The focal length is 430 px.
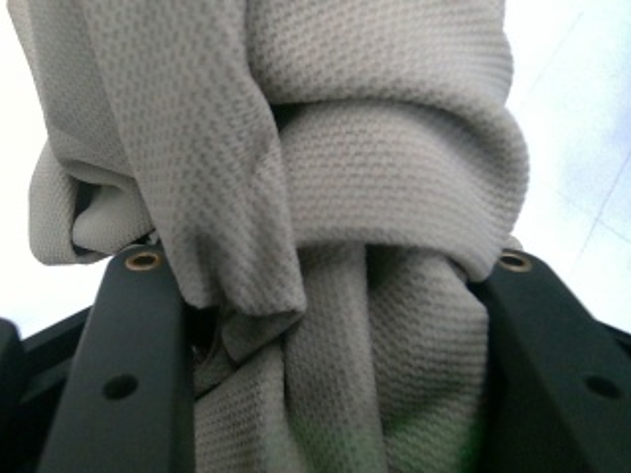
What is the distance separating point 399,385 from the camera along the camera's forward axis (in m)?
0.069

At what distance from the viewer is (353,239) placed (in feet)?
0.204

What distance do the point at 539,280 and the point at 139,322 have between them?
6.7cm

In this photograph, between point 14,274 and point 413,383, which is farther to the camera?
point 14,274

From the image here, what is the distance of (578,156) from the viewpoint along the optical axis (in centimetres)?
35.8

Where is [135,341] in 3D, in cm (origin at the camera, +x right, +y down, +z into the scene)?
(-2.6, 1.5, 5.9)

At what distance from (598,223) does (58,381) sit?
1.234 feet

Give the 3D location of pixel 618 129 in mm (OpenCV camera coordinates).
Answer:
(249, -89, 377)

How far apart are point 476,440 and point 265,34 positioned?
0.069 meters

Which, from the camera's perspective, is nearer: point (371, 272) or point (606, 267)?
point (371, 272)

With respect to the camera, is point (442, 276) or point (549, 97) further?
point (549, 97)

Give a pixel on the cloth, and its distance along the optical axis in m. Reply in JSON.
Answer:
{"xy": [332, 198], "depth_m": 0.061}

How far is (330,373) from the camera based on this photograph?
0.069 meters

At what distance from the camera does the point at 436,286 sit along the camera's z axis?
0.218 feet

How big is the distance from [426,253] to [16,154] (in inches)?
11.13

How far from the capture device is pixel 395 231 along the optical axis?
0.062 metres

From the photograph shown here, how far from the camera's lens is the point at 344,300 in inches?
2.60

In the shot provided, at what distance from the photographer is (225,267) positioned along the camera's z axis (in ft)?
0.206
